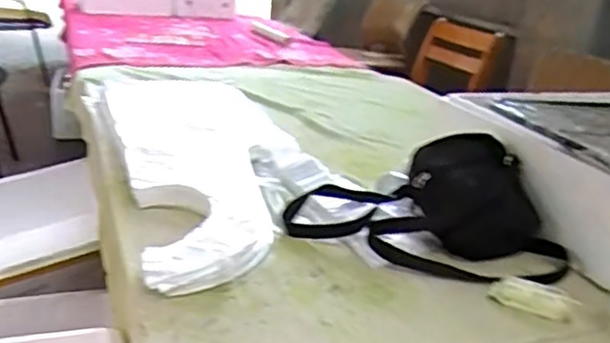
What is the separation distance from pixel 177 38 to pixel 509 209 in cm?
164.3

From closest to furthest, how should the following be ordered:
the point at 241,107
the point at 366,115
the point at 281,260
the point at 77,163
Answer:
the point at 281,260, the point at 241,107, the point at 366,115, the point at 77,163

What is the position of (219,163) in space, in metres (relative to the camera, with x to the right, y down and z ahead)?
(-0.156, -0.015, 1.129)

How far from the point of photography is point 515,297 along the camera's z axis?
2.477 feet

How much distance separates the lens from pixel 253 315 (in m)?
0.706

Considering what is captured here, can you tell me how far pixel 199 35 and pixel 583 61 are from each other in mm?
1278

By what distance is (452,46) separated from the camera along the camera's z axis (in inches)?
95.70

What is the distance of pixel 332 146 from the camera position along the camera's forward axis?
4.135 feet

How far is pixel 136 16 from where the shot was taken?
273.0 cm

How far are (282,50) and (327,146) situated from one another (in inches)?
33.00

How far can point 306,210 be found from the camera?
37.16 inches

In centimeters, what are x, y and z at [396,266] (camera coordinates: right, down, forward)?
(12.0, 12.4, 80.7)

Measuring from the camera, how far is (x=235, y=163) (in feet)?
3.650

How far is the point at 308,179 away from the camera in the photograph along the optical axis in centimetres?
103.7

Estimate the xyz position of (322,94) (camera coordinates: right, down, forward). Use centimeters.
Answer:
(4.2, -18.9, 151.0)

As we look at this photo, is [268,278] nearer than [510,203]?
Yes

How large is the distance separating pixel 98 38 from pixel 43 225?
2.286ft

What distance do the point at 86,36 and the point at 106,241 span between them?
134.9 cm

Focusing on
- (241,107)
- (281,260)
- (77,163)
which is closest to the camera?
(281,260)

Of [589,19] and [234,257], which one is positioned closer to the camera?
[234,257]

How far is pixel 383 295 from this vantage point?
74.7cm

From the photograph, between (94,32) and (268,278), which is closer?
(268,278)

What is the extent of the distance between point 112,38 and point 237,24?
1.898 feet
